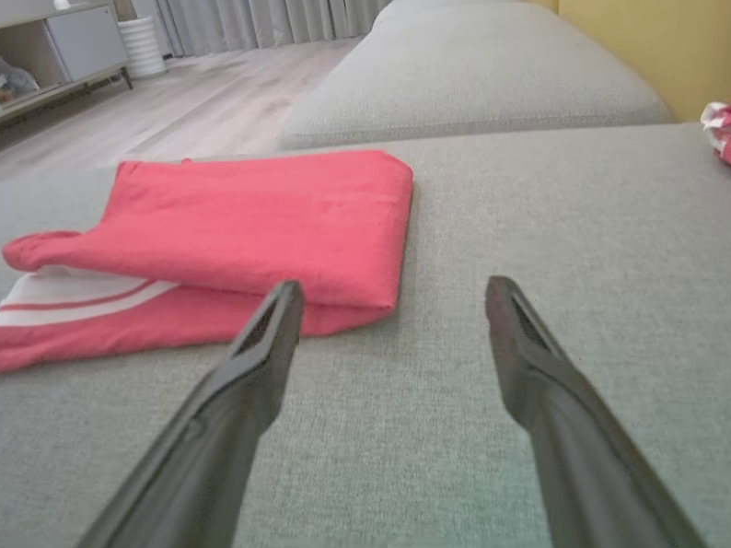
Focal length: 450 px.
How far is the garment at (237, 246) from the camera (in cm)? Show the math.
Physical size ≈ 20.5 cm
Opposite edges: (23, 271), (405, 228)
Apparent size = sqrt((405 - 23)^2 + (271 - 228)^2) = 384 px
Distance = focal length * physical size / apparent size = 450 * 20.5 / 384 = 24.0 cm
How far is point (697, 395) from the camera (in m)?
0.171
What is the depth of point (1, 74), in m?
2.116
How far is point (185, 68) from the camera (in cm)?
316.4
